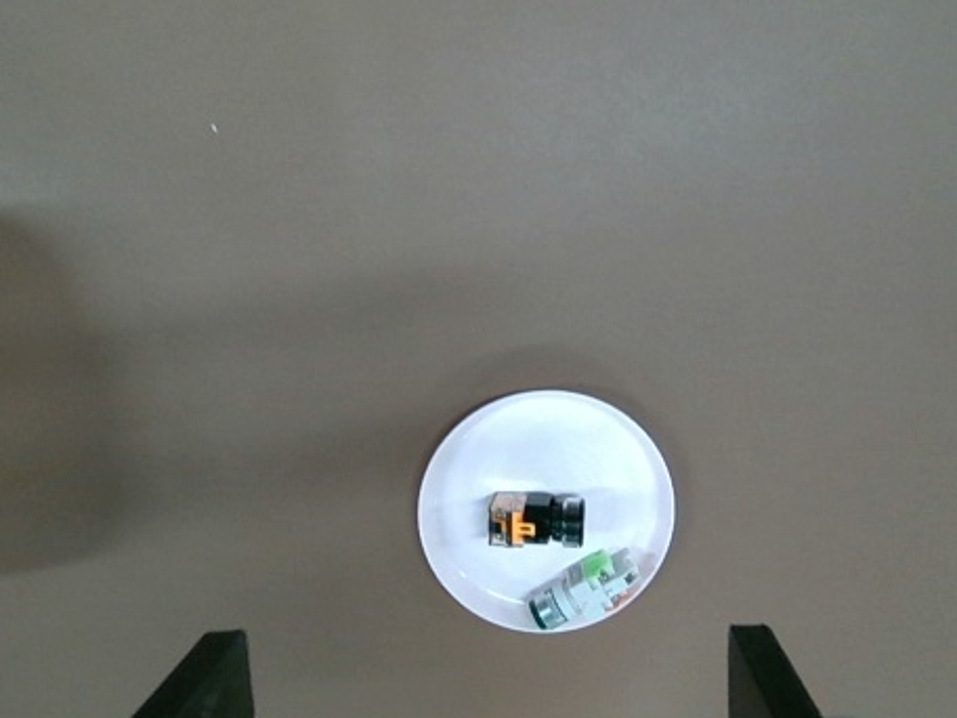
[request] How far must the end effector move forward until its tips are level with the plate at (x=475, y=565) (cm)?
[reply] About 41.8 centimeters
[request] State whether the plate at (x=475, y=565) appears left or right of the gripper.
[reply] Left
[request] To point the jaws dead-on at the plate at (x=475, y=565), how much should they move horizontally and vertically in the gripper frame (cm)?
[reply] Left: 3.4 centimeters and down: 14.9 centimeters
